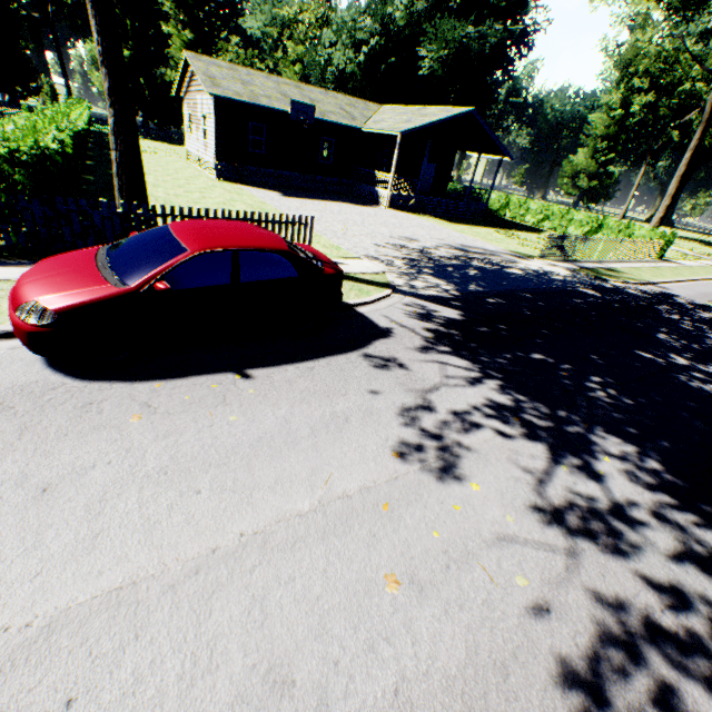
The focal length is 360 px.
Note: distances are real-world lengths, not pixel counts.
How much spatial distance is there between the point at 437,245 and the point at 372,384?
12.6 meters

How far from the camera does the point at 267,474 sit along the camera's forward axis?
3832mm

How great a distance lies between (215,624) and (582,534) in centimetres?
368

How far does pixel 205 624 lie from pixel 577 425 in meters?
5.56

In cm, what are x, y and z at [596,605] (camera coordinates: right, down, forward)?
(216, 224, 320)

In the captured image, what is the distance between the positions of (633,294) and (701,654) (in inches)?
584

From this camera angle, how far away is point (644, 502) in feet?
14.5

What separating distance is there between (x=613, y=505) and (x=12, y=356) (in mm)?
7972

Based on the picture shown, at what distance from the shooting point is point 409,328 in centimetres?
775

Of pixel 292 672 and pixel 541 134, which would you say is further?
pixel 541 134

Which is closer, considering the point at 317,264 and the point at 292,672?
the point at 292,672

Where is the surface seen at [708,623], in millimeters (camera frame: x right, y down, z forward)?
(3199, 2431, 3234)

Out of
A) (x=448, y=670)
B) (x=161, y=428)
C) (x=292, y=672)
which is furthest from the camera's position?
(x=161, y=428)

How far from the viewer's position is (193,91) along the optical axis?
81.0 ft

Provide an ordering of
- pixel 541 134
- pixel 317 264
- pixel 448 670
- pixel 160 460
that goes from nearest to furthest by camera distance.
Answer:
pixel 448 670, pixel 160 460, pixel 317 264, pixel 541 134

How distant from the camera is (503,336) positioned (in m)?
8.21

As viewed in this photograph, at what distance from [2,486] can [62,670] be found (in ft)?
6.05

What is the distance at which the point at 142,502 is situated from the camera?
333 centimetres

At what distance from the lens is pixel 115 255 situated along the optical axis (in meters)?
5.34

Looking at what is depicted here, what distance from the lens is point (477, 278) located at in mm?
12148

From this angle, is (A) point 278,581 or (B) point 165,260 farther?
(B) point 165,260

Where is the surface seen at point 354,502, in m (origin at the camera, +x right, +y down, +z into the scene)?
(-0.02, 1.52, 3.71)

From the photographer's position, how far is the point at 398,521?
3.61 meters
